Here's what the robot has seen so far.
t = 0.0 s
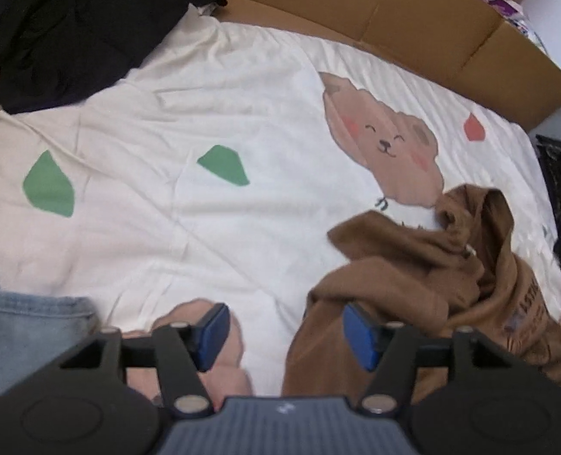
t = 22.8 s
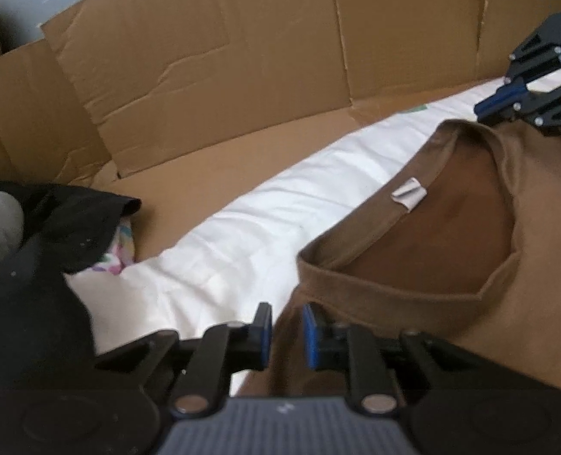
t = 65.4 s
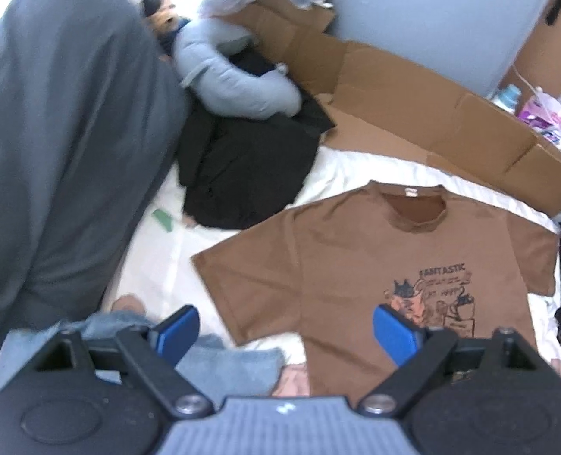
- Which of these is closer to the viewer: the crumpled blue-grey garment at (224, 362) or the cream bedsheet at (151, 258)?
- the crumpled blue-grey garment
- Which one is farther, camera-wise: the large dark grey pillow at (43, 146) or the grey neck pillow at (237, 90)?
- the grey neck pillow
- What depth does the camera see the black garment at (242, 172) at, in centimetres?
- 57.0cm
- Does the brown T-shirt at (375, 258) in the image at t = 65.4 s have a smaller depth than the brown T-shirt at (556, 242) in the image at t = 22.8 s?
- no
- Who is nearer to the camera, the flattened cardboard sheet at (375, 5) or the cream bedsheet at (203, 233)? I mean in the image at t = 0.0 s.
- the cream bedsheet
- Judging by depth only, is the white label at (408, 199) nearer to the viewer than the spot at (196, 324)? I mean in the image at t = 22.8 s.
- no
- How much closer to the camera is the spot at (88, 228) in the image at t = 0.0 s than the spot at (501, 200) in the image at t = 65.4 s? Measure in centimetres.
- 41.5cm
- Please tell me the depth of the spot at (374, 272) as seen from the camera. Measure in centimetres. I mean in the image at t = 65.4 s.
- 56.5cm
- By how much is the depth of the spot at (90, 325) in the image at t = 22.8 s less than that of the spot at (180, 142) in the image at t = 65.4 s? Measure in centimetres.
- 38.2cm
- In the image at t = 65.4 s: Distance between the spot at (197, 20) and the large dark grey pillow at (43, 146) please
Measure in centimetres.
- 43.4cm
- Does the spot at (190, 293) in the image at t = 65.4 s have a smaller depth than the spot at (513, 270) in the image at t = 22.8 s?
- no
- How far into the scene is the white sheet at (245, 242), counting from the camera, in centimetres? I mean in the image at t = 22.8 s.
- 23.2cm
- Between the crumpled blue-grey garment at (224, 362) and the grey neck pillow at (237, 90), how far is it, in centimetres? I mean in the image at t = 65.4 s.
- 44.0cm
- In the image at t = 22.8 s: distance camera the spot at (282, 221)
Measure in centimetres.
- 23.7cm
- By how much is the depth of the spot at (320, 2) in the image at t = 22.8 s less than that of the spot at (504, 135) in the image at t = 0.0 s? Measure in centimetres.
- 24.6cm
